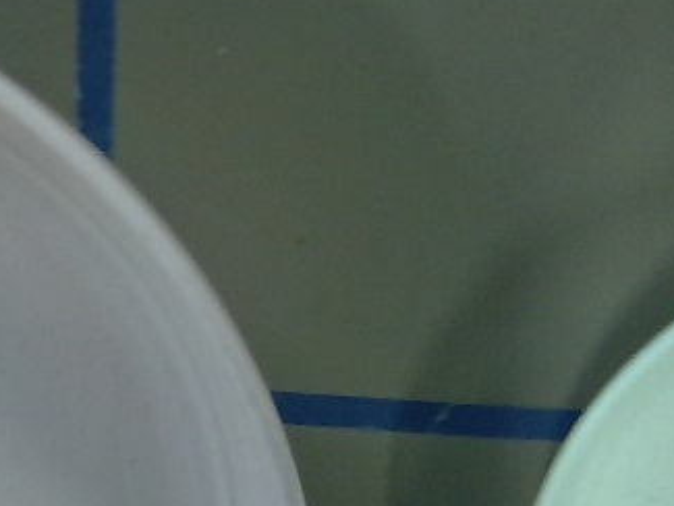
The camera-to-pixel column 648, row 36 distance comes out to 24.4 cm.
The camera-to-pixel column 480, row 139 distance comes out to 25.0 cm.
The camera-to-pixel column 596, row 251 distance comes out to 25.8 cm.
